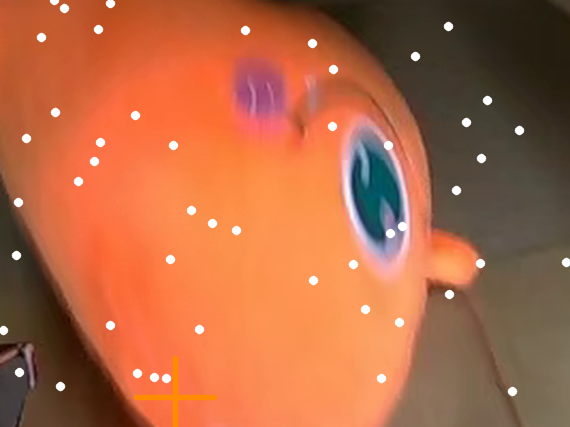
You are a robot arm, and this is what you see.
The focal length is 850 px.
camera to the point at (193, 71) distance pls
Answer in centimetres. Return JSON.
{"estimate_cm": 12.7}
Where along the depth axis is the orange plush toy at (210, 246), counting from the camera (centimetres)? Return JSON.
{"estimate_cm": 11.9}
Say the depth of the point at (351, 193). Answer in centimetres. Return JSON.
{"estimate_cm": 13.0}
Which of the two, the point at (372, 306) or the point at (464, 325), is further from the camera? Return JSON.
{"estimate": "point at (464, 325)"}
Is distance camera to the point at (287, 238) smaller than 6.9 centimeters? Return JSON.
{"estimate": false}
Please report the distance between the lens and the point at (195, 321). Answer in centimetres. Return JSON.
{"estimate_cm": 11.8}
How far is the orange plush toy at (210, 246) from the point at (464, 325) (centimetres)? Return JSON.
{"estimate_cm": 6.4}
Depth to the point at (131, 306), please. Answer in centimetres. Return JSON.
{"estimate_cm": 11.9}
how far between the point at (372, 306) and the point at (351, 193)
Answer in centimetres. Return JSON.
{"estimate_cm": 1.7}
